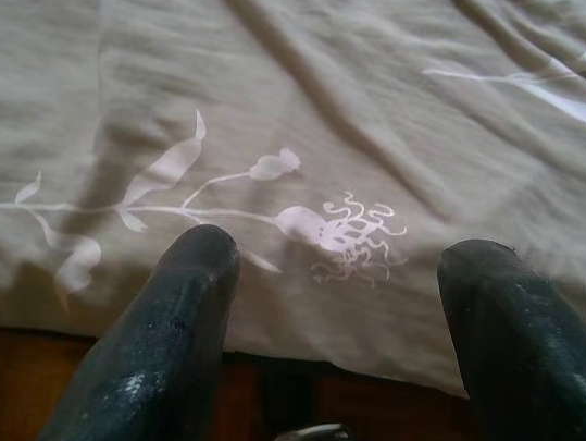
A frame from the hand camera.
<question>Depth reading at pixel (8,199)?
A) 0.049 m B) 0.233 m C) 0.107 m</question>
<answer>B</answer>
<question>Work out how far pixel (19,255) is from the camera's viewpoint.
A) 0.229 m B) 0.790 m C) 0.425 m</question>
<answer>A</answer>
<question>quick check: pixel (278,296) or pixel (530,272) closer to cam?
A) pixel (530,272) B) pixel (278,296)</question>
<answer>A</answer>
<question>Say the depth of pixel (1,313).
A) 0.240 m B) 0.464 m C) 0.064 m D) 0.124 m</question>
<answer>A</answer>
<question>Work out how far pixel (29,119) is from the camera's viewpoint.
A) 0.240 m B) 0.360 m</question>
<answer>A</answer>
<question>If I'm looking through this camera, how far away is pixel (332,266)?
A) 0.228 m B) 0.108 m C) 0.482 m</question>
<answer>A</answer>
